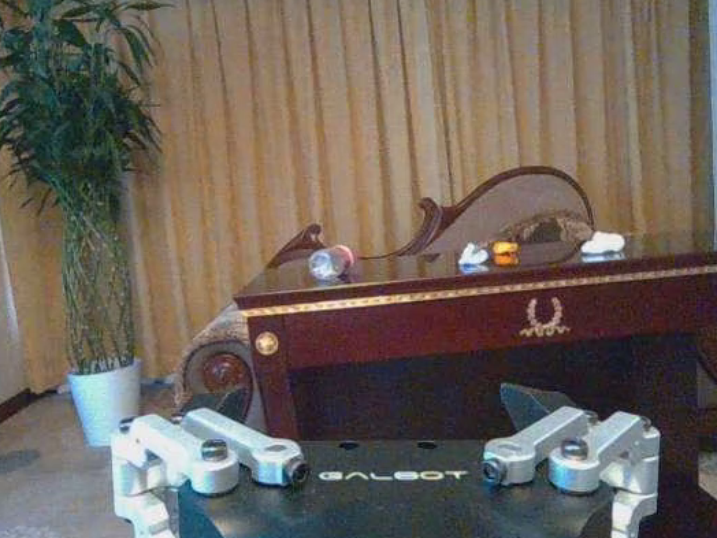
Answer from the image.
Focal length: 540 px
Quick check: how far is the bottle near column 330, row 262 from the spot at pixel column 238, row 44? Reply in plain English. Straight line: 7.8 feet.
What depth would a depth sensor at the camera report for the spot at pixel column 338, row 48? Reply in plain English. Maybe 10.0 feet.
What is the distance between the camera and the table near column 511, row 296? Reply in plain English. Approximately 3.4 feet.
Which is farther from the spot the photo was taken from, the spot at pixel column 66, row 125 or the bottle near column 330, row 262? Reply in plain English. The spot at pixel column 66, row 125, by depth.
